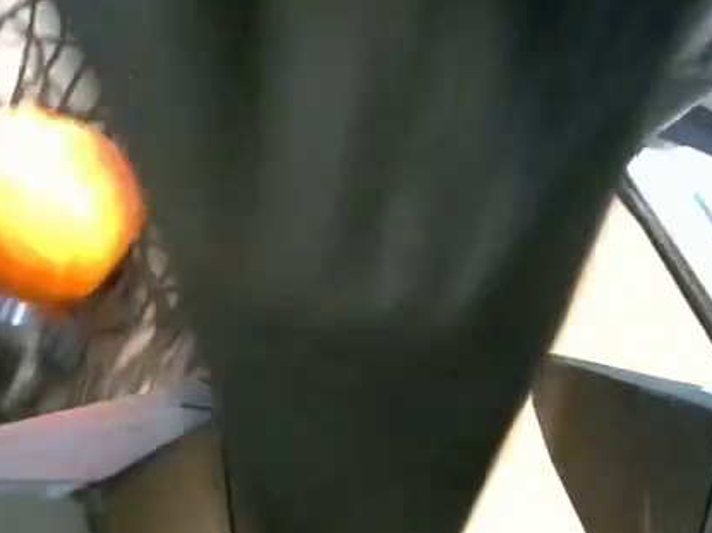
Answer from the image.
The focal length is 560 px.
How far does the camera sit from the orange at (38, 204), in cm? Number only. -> 21.5
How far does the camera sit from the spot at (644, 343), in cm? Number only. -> 38.8
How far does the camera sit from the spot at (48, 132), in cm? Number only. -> 22.5
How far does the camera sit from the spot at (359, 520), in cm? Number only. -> 6.8
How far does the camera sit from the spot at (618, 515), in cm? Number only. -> 8.0
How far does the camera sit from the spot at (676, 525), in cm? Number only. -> 6.8
